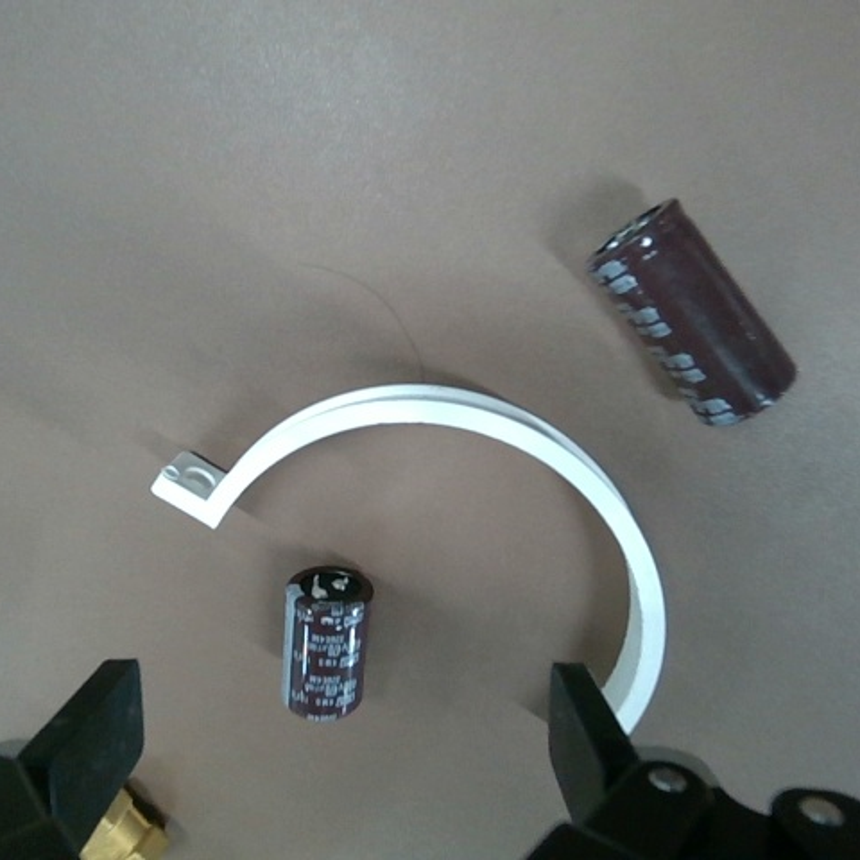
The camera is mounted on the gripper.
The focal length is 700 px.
Q1. Quick one: tapping the dark electrolytic capacitor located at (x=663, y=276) to move it nearer the white curved strip. right or left side, as seen in the image? Return JSON.
A1. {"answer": "right"}

Q2. To move the dark electrolytic capacitor closer to the middle of the picture, which way would it have to go, right or left? Return JSON.
A2. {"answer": "left"}

Q3. Sweeping your eyes across from the left edge, would the white curved strip be seen after or before the midpoint? Return JSON.
A3. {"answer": "before"}

Q4. If the photo were flipped upside down, which of the dark electrolytic capacitor or the white curved strip would end up nearer the bottom edge? Return JSON.
A4. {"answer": "the dark electrolytic capacitor"}

